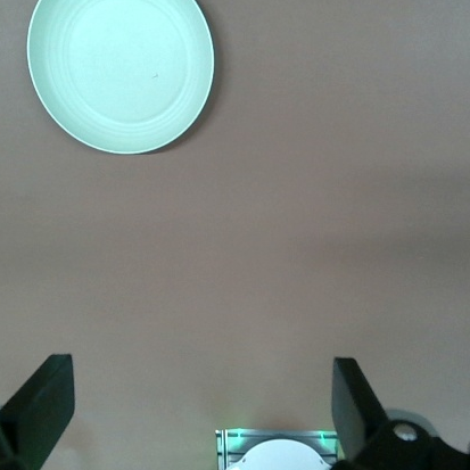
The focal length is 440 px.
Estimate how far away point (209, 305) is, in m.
0.645
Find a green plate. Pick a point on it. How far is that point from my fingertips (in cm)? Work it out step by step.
Where the fingertips would meet: pixel (207, 366), depth ≈ 16.4 cm
Green plate: pixel (121, 44), depth ≈ 53.8 cm
Forward = object depth - fingertip depth = 53.8 - 16.4 = 37.4 cm
Right of the fingertips ≈ -13.0 cm
Down from the fingertips ≈ -25.8 cm
Straight-line distance = sqrt(forward^2 + right^2 + down^2) = sqrt(37.4^2 + (-13.0)^2 + (-25.8)^2) = 47.3 cm
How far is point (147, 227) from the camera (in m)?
0.614
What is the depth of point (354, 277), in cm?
62.1
